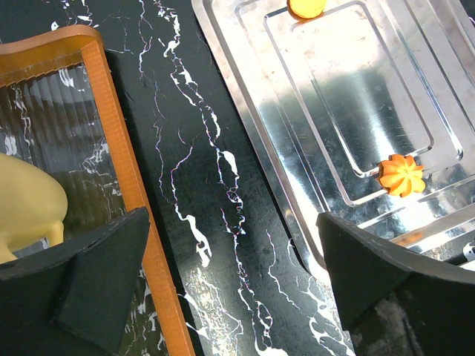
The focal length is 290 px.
Query: If someone said the camera shows the flower cookie on the gripper's left, would you disagree or agree?
Result: Disagree.
Query: If a grasp were aimed at the exact centre of this view, on which side of the gripper would the flower cookie be, right or left?
Result: Right.
